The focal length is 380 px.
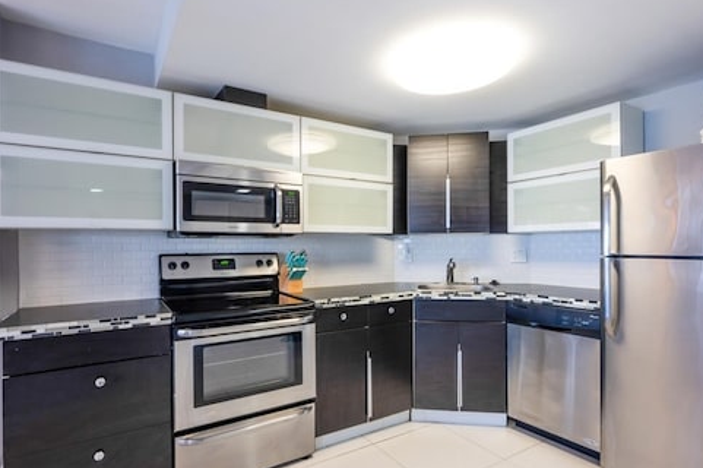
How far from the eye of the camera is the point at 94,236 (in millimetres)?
2158

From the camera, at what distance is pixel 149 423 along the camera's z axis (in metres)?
1.79

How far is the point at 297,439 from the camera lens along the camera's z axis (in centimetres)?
215

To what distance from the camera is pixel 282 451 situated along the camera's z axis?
6.89 feet

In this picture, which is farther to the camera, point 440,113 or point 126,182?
point 440,113

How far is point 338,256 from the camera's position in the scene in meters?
3.09

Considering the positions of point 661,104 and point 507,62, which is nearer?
point 507,62

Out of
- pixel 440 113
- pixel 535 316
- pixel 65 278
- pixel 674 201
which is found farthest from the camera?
pixel 440 113

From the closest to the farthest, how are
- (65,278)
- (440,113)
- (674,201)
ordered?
(674,201) < (65,278) < (440,113)

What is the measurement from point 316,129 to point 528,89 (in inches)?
54.5

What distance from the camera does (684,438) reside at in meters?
1.68

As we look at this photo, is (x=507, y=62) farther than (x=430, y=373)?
No

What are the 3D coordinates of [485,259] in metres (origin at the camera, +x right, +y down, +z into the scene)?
(1.16, 0.23, 3.24)

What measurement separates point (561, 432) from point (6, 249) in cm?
328

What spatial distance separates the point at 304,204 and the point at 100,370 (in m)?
1.44

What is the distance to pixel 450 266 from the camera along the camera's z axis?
318cm

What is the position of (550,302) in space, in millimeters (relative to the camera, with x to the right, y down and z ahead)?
(1252, 432, 2362)

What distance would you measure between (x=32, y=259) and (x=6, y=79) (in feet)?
2.95

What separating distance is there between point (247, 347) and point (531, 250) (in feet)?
7.68

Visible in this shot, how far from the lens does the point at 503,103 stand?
2.64m

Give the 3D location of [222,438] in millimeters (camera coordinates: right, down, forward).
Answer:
(-669, 1063, 1917)

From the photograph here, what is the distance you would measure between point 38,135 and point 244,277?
1.33 m

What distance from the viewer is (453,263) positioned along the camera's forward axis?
3.21 meters
